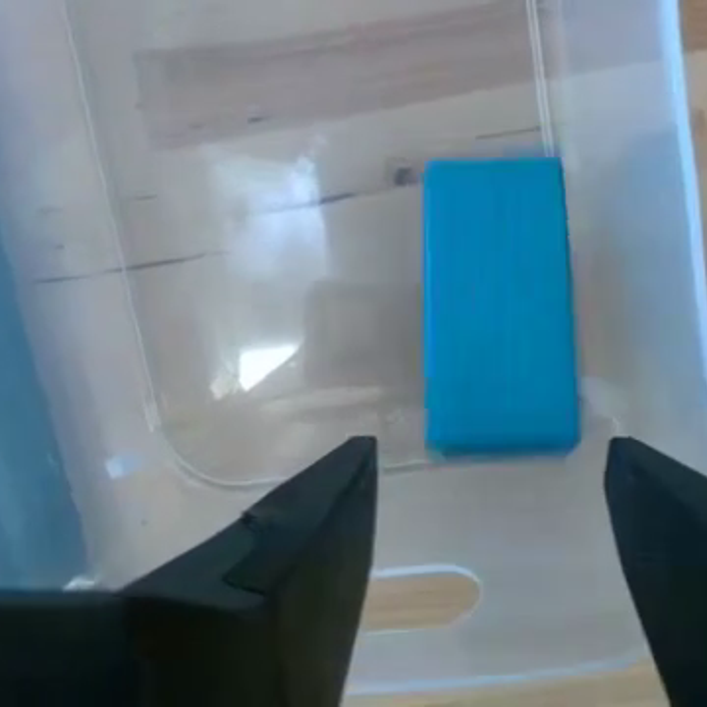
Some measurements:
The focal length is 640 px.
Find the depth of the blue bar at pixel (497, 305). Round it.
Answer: 13 centimetres
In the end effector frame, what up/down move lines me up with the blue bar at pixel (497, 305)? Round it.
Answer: Up: 2 centimetres
